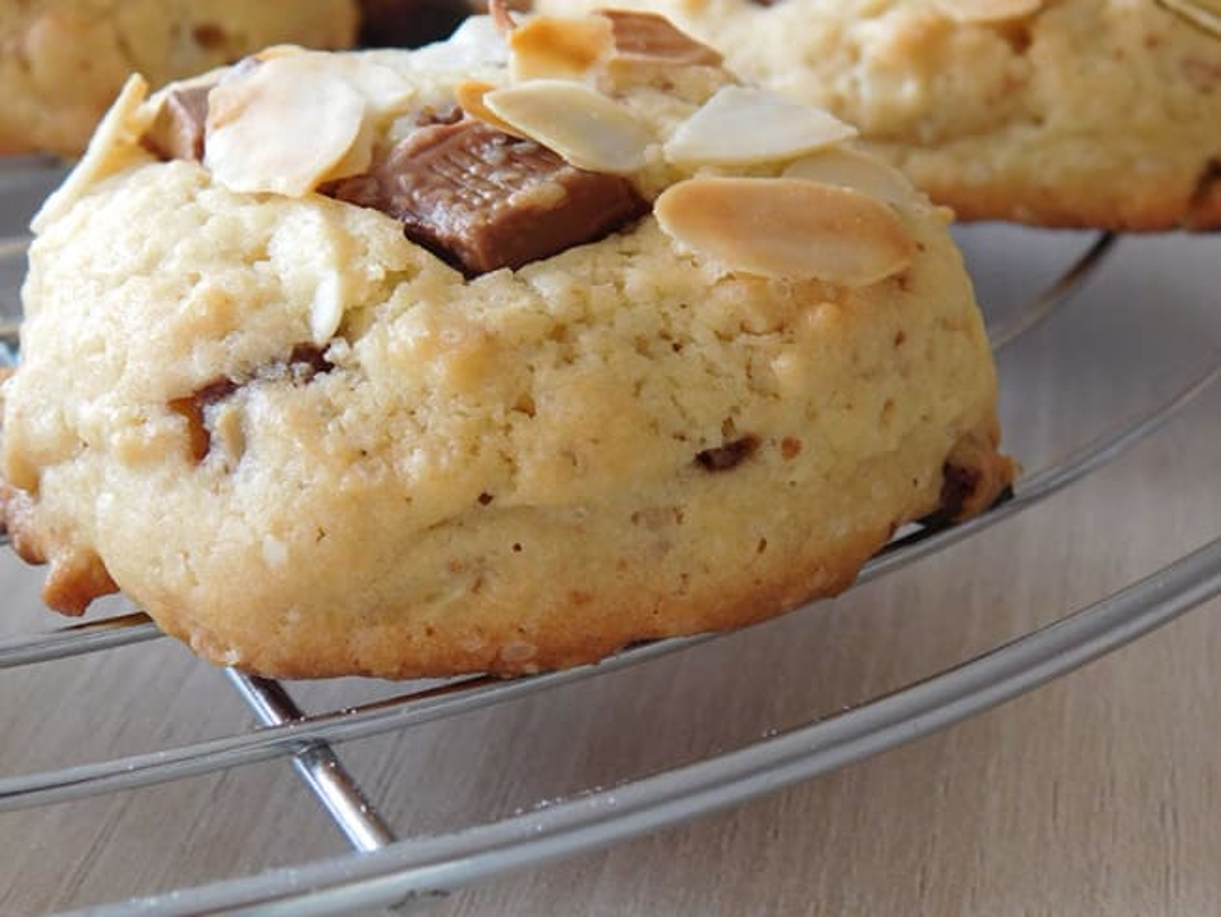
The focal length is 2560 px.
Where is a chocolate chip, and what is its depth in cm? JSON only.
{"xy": [491, 196], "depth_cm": 15.6}
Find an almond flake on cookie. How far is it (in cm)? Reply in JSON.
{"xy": [752, 130], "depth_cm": 16.5}
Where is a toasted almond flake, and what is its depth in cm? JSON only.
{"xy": [788, 228], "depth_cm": 15.8}
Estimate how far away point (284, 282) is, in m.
0.156
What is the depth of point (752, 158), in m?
0.163
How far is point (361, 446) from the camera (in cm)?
14.9
